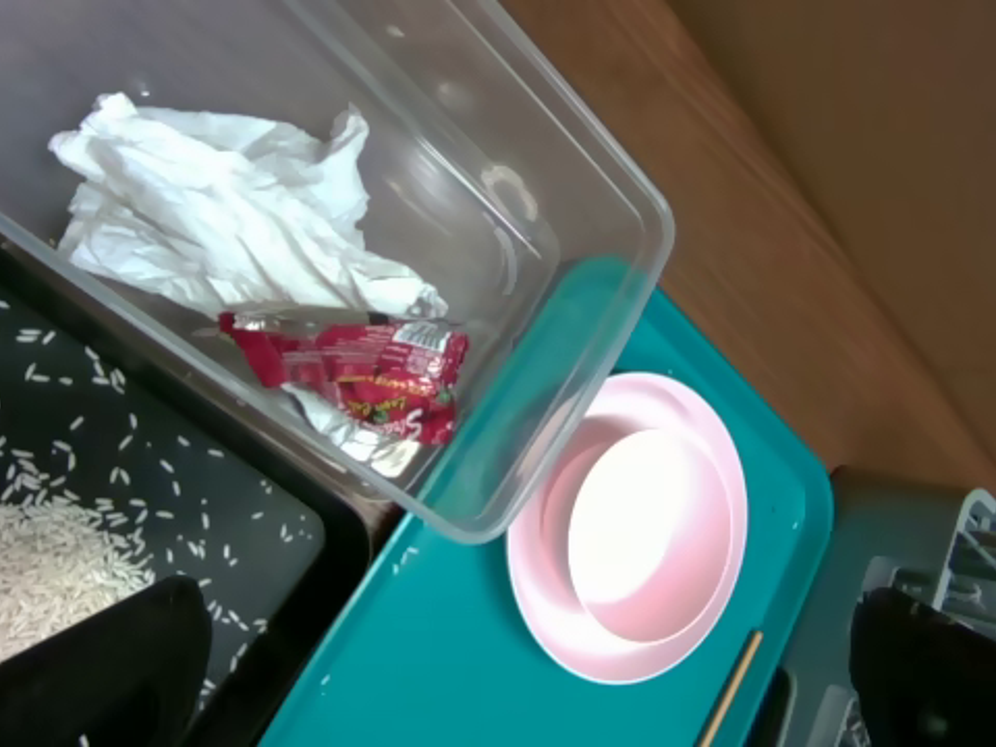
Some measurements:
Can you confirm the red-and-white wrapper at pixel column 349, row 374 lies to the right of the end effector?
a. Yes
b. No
b

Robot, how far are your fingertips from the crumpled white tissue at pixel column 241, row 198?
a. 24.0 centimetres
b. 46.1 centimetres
a

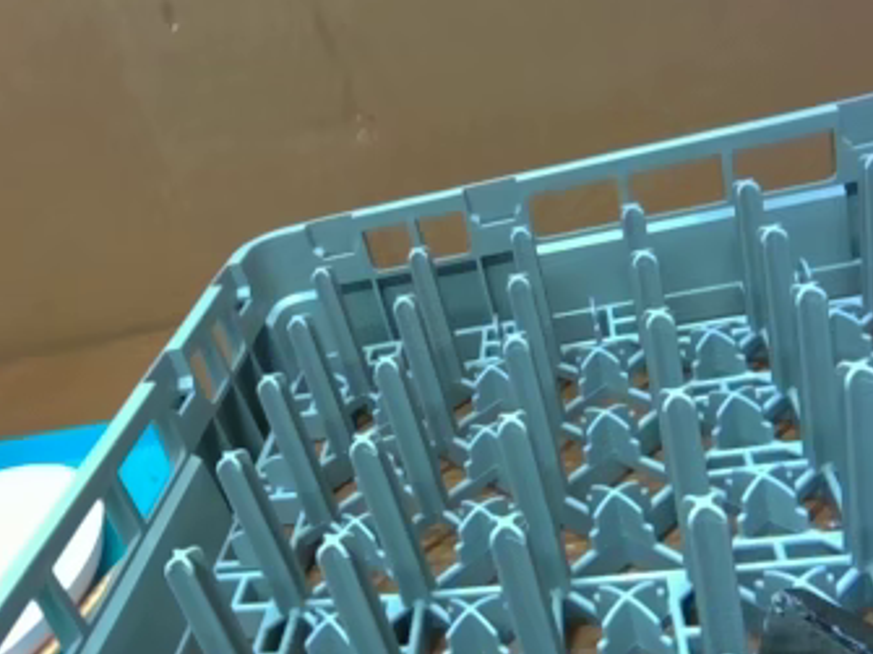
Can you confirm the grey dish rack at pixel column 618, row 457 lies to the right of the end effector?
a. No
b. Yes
b

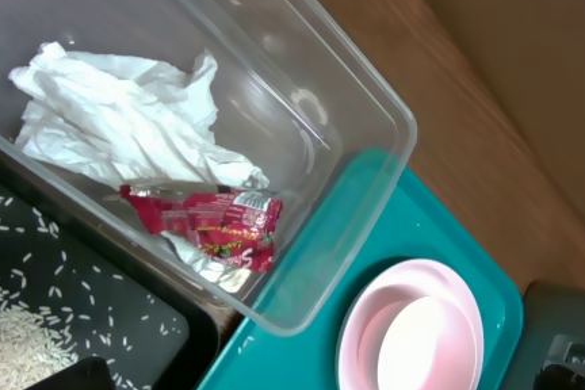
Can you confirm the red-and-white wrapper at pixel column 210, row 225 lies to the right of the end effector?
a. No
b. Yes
a

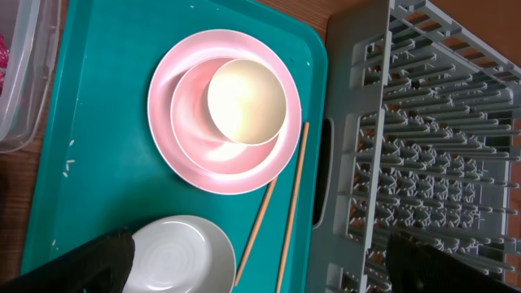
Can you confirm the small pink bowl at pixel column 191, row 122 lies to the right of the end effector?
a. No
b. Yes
a

